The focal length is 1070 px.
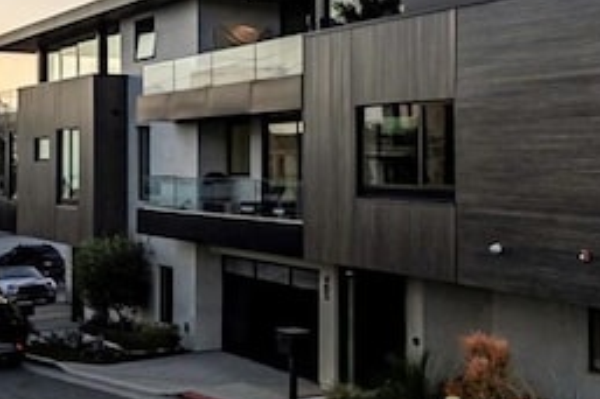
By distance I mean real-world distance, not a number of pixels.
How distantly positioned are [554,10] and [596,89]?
1318 mm

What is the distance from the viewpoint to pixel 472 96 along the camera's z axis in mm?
14463

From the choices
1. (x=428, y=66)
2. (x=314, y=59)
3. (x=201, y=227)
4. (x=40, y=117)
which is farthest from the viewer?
(x=40, y=117)

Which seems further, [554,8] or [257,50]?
[257,50]

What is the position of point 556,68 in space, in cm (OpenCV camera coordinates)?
(317, -161, 1289)

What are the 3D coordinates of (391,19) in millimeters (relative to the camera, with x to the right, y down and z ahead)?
(1409, -2779, 16306)

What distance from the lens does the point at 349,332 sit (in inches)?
764

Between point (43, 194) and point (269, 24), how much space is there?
9.01 metres

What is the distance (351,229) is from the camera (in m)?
17.5

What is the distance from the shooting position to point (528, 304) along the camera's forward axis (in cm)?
1664

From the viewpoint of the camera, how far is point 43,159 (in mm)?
30971

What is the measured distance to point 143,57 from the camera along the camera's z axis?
28185 mm

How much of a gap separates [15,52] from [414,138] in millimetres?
23661

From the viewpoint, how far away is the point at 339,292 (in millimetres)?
19490

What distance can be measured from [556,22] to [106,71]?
1914 cm

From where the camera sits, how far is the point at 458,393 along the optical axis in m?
13.1

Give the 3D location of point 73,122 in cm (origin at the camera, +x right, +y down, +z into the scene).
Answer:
(-592, -205, 2860)

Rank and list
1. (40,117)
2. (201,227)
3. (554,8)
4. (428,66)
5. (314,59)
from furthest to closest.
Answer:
(40,117) > (201,227) > (314,59) > (428,66) > (554,8)

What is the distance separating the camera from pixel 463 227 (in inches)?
578

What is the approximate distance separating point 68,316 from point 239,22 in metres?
12.5

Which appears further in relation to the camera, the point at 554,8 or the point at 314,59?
the point at 314,59

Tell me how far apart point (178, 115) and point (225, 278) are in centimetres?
391
